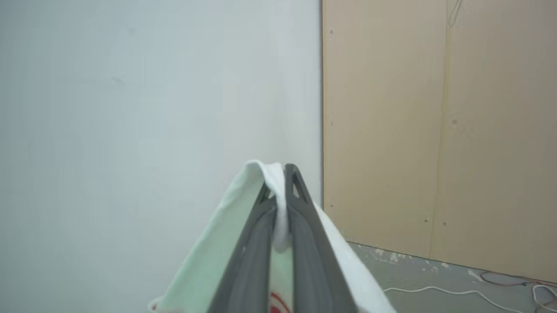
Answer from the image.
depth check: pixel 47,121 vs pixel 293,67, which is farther pixel 293,67
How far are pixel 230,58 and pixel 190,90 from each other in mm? about 172 millimeters
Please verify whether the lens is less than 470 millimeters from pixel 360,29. no
